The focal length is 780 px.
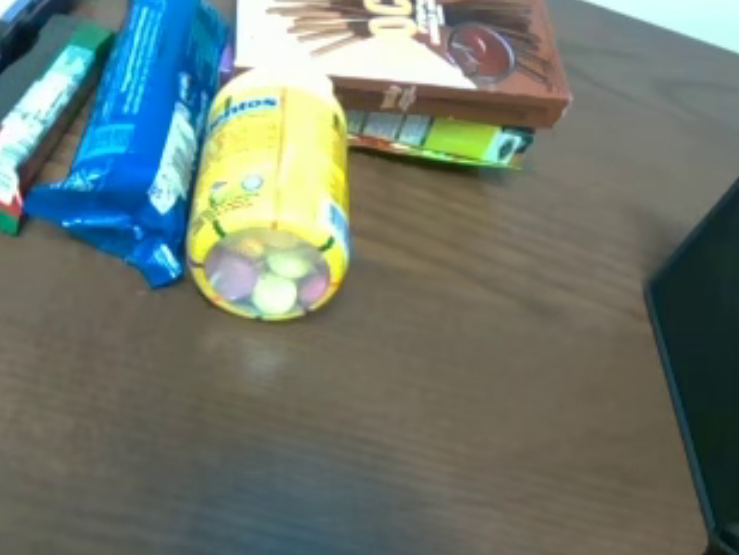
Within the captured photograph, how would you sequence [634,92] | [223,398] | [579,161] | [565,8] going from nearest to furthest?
[223,398]
[579,161]
[634,92]
[565,8]

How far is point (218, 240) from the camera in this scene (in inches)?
10.06

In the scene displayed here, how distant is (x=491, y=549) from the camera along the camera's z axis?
0.846 feet

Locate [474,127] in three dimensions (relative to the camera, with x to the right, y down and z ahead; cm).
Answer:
(4.7, -6.7, 35.2)

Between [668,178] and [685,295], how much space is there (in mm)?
143

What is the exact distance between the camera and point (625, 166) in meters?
0.46

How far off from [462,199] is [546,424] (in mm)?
125

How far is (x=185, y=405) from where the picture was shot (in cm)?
25.5

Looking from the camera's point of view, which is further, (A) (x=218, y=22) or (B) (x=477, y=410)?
(A) (x=218, y=22)

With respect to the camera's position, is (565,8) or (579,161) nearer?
(579,161)

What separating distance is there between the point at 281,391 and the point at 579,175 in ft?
0.77

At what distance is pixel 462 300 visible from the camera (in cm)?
33.3

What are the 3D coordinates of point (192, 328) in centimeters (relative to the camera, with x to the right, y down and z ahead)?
(-6.4, 1.8, 27.7)

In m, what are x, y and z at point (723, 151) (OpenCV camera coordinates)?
(0.226, -0.080, 0.508)

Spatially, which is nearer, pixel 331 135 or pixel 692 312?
pixel 331 135

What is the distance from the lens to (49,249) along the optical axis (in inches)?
10.99

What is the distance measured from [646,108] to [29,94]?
0.38m

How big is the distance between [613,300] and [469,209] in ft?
0.26

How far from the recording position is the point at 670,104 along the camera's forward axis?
20.86 inches

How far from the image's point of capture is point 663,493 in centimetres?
29.8

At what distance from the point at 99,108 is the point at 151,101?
0.02m

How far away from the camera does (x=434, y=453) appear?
27.5 centimetres

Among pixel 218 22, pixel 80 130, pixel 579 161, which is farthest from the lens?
pixel 579 161
